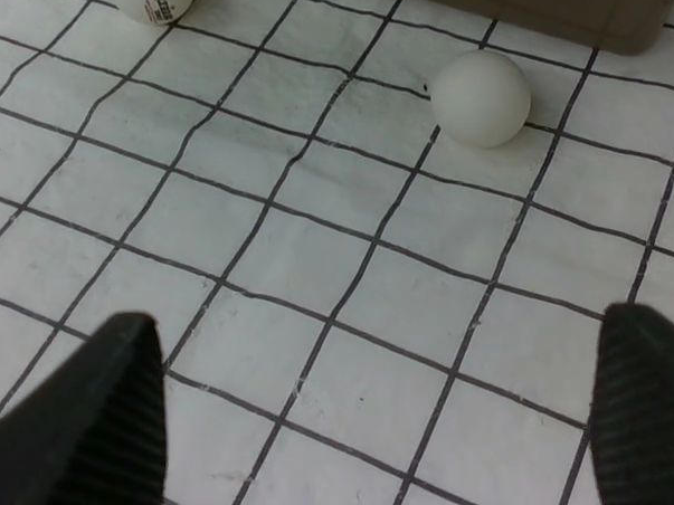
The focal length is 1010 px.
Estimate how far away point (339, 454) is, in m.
0.337
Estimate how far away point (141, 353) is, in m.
0.107
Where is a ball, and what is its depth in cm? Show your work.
Position in the image: (477, 87)
Opposite edges: (437, 121), (524, 78)
Size in pixels = √((524 - 437)² + (121 - 78)²) = 97 px
Physical size ≈ 3.8 cm
Distance from the camera = focal length · physical size / size in pixels = 1010 · 3.8 / 97 = 39.6 cm
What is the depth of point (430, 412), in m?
0.343
